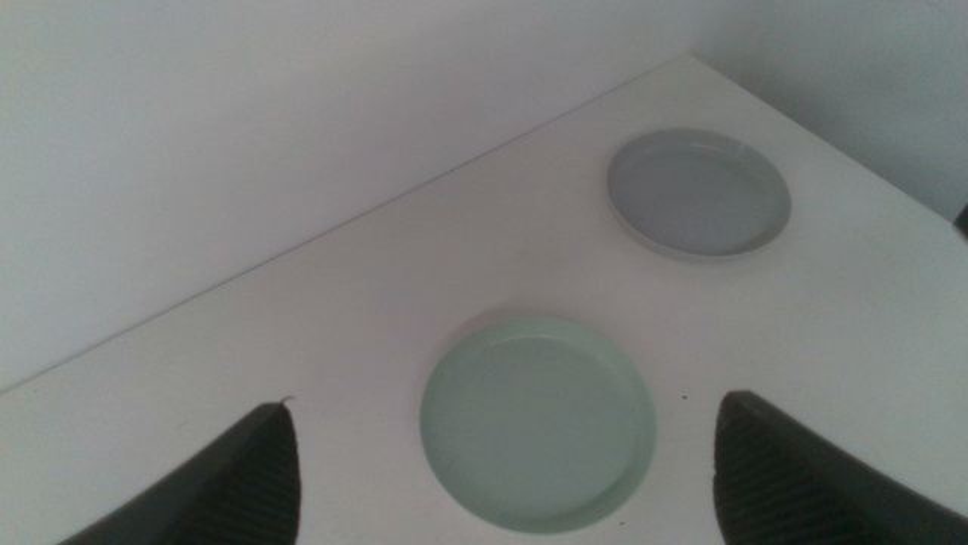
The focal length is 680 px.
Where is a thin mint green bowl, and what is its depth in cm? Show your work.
Pixel: (536, 409)
Edges: (421, 426), (654, 426)
Size in pixels = 654 − 421 = 233 px
Real size ≈ 18.9 cm
Depth = focal length × real size / size in pixels = 680 × 18.9 / 233 = 55.2 cm
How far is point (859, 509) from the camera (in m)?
0.079
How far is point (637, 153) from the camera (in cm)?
76.5
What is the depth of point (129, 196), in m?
0.545
